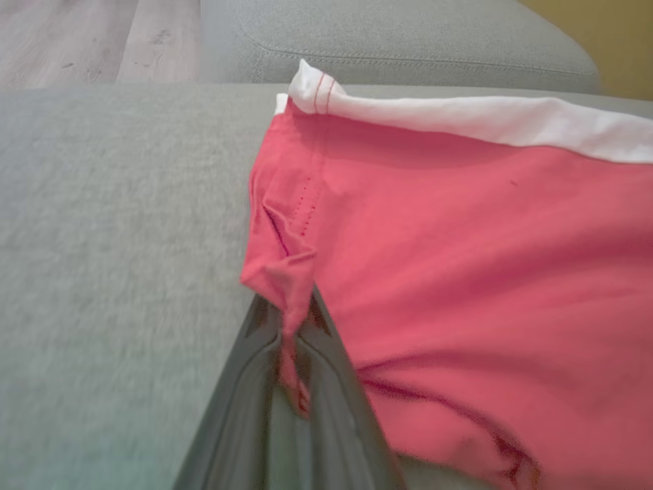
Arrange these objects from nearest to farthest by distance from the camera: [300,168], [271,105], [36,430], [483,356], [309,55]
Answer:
[36,430] < [483,356] < [300,168] < [271,105] < [309,55]

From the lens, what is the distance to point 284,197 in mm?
130

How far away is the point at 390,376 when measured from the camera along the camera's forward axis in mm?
93

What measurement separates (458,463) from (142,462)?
0.077 meters

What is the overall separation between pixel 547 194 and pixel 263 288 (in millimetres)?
135

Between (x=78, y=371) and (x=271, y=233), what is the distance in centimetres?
6.9

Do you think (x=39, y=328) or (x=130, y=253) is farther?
(x=130, y=253)

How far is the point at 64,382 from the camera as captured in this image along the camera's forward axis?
76mm

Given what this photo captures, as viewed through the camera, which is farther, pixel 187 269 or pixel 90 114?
pixel 90 114

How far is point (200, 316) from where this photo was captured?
0.312 ft

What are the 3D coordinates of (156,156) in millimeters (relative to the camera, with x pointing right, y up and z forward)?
(-76, 40, 142)

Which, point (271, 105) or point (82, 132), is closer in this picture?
point (82, 132)

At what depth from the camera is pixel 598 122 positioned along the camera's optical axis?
0.569ft

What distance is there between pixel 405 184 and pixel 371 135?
0.033 m

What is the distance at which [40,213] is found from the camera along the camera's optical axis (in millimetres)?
109

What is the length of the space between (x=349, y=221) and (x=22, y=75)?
120.8cm

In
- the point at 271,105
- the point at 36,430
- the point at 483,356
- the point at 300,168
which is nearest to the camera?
the point at 36,430

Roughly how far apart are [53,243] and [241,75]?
0.337 m

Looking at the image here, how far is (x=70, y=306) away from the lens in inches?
3.50

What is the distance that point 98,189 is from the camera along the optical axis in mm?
122

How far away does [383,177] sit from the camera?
155 mm

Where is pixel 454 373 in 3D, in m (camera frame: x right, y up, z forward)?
(0.036, -0.036, 0.096)

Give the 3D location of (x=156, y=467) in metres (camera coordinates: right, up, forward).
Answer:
(-0.039, -0.052, 0.069)
